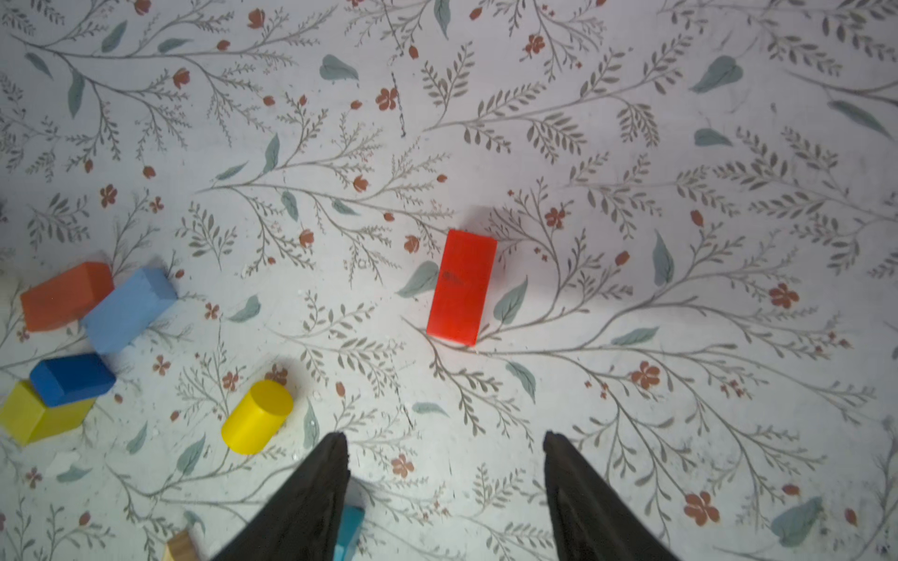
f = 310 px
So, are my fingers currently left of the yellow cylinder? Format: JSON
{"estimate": false}
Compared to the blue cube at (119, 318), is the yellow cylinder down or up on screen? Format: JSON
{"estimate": "down"}
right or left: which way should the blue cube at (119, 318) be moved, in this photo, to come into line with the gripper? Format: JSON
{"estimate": "right"}
